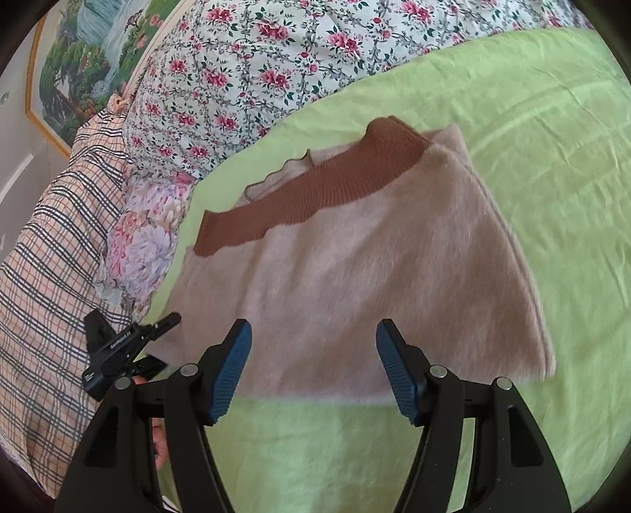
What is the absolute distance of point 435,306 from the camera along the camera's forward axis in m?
0.144

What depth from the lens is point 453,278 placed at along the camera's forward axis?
143 millimetres

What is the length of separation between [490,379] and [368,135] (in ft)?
0.853

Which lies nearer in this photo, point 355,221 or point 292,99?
point 355,221

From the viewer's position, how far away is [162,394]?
0.208 ft

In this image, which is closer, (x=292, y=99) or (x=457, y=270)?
(x=457, y=270)

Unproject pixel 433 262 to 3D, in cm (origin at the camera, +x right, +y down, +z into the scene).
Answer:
(8.6, 0.2, 15.7)

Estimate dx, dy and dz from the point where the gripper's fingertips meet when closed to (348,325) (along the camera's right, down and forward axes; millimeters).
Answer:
(27, 15, 55)

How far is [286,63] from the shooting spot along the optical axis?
0.318 metres

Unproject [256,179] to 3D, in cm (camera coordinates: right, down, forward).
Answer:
(-10.3, -14.4, 41.3)

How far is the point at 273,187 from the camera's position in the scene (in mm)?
347

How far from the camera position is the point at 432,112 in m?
0.231

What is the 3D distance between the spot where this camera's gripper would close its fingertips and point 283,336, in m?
0.090

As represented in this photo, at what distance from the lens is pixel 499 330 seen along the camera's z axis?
4.02 inches

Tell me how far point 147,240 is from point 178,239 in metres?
0.105

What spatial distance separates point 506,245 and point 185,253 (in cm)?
46.8

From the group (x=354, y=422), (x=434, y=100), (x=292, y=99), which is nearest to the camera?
(x=354, y=422)

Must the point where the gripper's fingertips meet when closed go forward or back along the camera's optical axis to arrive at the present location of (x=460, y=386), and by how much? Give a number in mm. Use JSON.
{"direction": "back", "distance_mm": 67}

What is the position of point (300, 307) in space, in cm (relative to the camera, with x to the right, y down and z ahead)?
(-1.1, 4.4, 21.5)

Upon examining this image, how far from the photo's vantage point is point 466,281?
0.439ft

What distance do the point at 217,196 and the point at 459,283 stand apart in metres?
0.492

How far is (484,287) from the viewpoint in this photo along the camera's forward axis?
121mm

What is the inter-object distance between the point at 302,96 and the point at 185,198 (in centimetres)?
43.0

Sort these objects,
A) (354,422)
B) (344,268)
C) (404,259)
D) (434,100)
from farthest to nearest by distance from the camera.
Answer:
(434,100)
(344,268)
(404,259)
(354,422)

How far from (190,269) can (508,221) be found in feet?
1.463

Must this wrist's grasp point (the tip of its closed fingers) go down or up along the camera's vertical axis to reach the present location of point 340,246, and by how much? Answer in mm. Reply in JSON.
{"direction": "up", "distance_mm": 49}

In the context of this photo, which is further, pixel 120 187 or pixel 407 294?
pixel 120 187
